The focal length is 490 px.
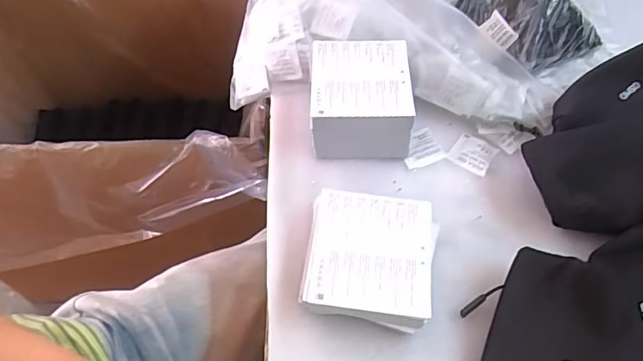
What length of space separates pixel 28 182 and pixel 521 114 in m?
0.670

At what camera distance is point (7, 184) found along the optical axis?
2.336 feet

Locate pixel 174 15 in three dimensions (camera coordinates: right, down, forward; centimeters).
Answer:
(-33.0, -37.0, 109.5)

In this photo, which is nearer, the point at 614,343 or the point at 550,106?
the point at 614,343

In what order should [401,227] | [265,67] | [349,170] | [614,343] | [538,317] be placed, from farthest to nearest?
[265,67], [349,170], [401,227], [538,317], [614,343]

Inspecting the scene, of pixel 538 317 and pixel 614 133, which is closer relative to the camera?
pixel 538 317

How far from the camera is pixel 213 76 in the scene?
1243mm

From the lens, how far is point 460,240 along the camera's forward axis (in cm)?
42.7

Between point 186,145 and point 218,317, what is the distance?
1.006ft

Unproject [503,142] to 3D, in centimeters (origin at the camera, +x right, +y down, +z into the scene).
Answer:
(18.0, -3.7, 48.4)

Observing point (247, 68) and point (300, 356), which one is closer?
point (300, 356)

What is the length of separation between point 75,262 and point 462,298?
66.9 cm

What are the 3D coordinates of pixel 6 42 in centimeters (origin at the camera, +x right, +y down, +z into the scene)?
(-72.0, -31.5, 112.0)

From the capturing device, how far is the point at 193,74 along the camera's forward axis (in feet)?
4.071

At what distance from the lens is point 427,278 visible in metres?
0.372

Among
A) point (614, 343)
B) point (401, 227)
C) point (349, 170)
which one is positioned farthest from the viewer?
point (349, 170)

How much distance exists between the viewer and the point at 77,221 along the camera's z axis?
77.4cm

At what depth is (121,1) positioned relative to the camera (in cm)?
106.6

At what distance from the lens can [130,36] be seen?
114.5cm

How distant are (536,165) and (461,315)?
0.480ft

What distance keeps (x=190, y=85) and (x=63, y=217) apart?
59.1 centimetres

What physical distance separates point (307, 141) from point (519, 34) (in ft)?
0.777

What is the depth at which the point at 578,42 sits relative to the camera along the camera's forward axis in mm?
510
